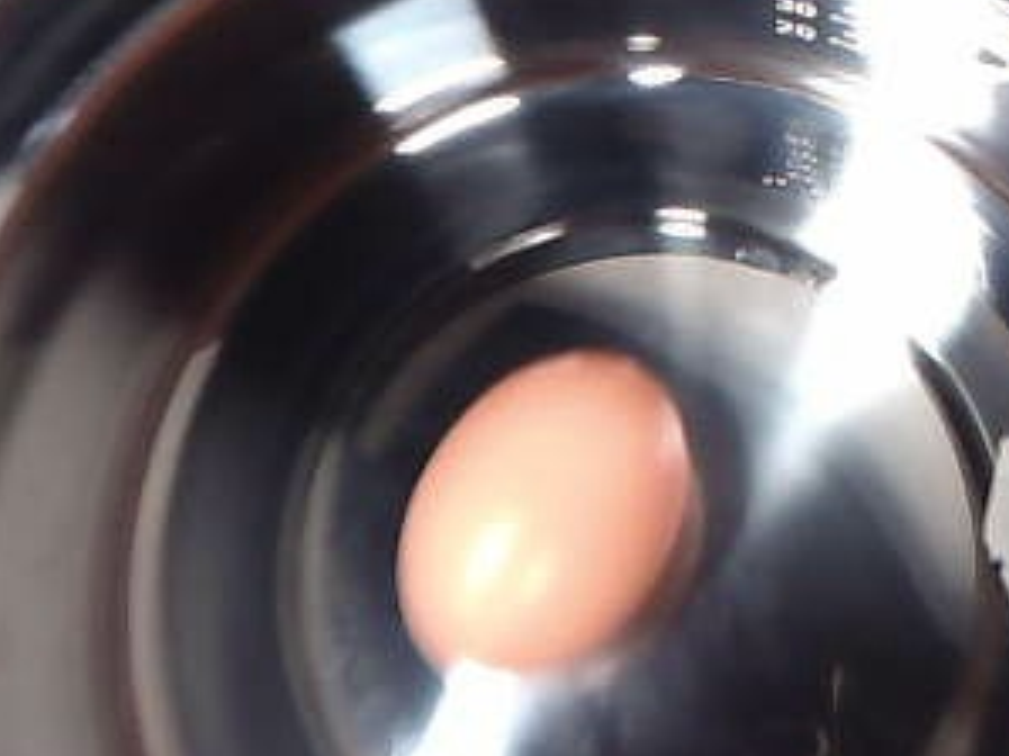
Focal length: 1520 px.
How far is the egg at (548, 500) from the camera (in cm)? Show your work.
Real size ~ 5.2 cm
Edges: (548, 359), (548, 676)
Size in the image = 676 - 359 = 317 px
Distance = focal length * real size / size in the image = 1520 * 5.2 / 317 = 24.9 cm
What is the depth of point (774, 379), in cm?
30.8
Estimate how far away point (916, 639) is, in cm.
27.7
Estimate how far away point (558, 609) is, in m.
0.245
